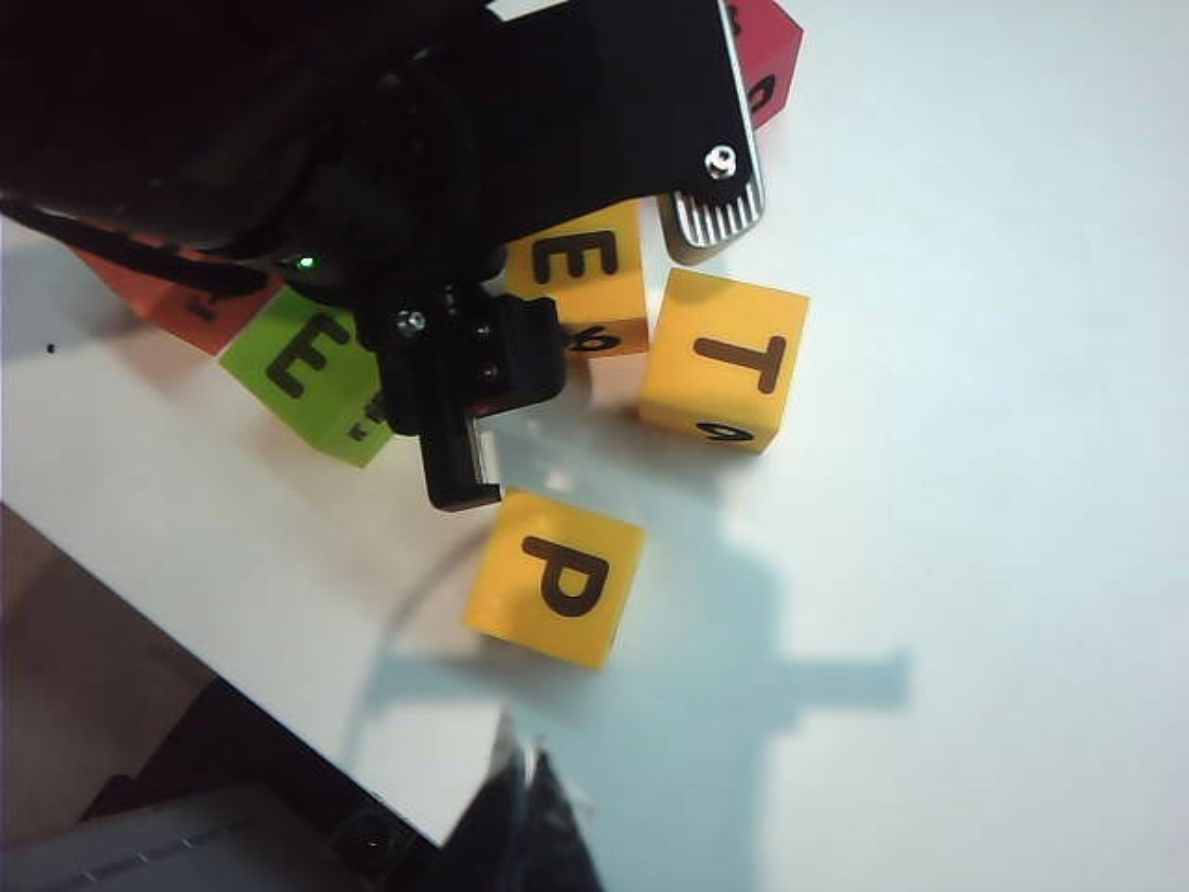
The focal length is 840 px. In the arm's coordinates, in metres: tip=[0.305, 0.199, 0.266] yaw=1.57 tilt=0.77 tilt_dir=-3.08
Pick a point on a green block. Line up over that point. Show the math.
Green block: at (300, 357)
Where the gripper would land: (621, 674)
Error right in the image ≈ -0.116 m
Error up in the image ≈ 0.110 m
Image right, in the arm's axes = (cos(yaw), sin(yaw)) = (cos(1.57), sin(1.57)) = (0.001, 1.000)
Image up, in the arm's axes = (-sin(yaw), cos(yaw)) = (-1.000, 0.001)
Move = error right · image right + error up · image up = -0.116 · (0.001, 1.000) + 0.110 · (-1.000, 0.001) = (-0.110, -0.116) m
Target = tip + move = (0.305, 0.199) + (-0.110, -0.116) = (0.195, 0.083) m
Distance to move = √((-0.110)² + (-0.116)²) = 0.160 m
Lined up already (within 0.02 m)? 0.160 ≥ 0.02, so no
